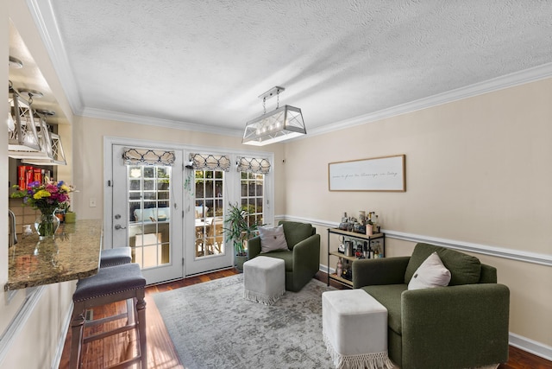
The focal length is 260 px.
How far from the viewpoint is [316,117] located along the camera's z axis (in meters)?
3.67

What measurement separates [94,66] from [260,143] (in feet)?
5.45

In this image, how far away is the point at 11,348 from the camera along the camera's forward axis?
3.61 ft

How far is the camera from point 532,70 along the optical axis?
2178 millimetres

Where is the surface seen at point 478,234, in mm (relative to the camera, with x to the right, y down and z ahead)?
(1980, 490, 2535)

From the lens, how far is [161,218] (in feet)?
12.5

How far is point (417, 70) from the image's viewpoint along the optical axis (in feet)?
7.32

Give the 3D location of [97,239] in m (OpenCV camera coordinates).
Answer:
(-1.23, 0.38, 1.79)

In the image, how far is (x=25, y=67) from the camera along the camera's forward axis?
1492 mm

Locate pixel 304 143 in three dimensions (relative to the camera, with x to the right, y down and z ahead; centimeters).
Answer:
(51, -72, 458)

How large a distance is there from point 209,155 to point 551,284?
411cm

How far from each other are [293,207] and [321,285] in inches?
63.7

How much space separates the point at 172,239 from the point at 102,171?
1312mm

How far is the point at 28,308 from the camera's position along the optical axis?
51.1 inches

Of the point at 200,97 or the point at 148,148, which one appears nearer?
the point at 200,97

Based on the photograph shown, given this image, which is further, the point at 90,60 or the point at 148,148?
the point at 148,148

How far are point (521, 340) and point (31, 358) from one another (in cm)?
363

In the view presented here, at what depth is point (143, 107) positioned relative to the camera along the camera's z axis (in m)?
3.20

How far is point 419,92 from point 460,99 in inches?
15.4

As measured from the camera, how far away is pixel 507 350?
6.35 feet

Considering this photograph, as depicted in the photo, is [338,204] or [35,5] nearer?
[35,5]

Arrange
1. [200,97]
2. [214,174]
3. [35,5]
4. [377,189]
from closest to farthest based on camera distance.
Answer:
1. [35,5]
2. [200,97]
3. [377,189]
4. [214,174]

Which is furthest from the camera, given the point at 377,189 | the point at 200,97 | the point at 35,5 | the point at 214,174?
the point at 214,174
